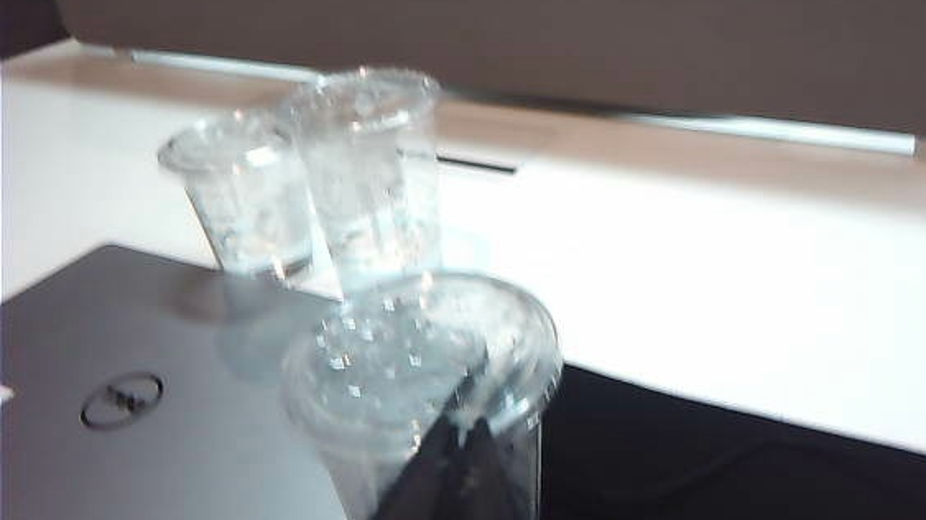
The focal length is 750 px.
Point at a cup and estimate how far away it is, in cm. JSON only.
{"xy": [236, 160], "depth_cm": 46.0}
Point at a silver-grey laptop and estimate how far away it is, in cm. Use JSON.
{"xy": [148, 441], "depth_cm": 37.1}
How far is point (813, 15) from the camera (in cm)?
60.1
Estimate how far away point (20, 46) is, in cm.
110.5
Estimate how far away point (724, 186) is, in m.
0.604
